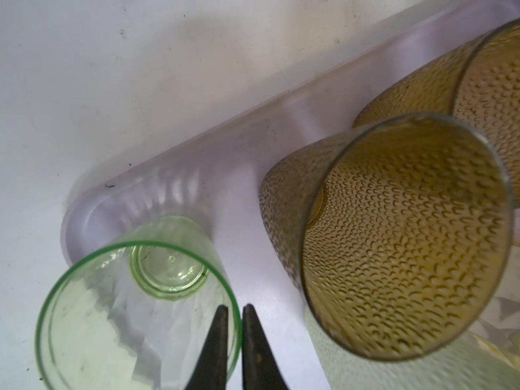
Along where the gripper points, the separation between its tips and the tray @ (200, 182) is 79 mm.
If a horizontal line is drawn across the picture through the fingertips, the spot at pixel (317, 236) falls above it.
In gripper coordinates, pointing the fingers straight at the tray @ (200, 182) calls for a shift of 22 mm left and 23 mm up.
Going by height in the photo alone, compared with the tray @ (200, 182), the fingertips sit lower.
